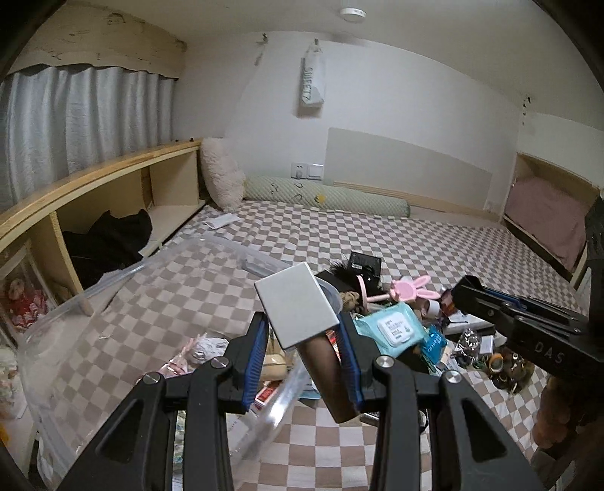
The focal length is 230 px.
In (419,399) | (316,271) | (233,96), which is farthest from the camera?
(233,96)

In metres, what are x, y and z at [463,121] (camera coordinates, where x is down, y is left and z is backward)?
(-0.823, -0.982, -0.944)

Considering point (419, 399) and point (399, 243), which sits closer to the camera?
point (419, 399)

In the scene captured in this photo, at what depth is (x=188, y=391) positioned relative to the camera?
65 mm

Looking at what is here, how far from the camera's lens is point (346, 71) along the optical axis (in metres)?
0.876

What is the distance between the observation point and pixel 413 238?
945mm

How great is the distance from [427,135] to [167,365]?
1473 millimetres

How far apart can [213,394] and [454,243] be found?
1.174 meters

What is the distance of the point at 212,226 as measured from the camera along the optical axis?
0.822m

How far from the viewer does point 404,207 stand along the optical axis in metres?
1.152

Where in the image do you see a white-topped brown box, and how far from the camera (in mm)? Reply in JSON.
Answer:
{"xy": [298, 302], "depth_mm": 112}

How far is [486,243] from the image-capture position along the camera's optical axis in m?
0.961

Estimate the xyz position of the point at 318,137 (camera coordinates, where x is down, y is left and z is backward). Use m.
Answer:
(-0.629, -0.099, -1.083)

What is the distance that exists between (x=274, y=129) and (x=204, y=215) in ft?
1.895

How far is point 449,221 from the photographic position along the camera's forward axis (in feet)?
3.805

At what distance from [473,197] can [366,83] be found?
3.275 feet

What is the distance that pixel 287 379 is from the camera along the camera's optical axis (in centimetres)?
18.7

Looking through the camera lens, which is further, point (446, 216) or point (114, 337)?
point (446, 216)

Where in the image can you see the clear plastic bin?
[125,276]
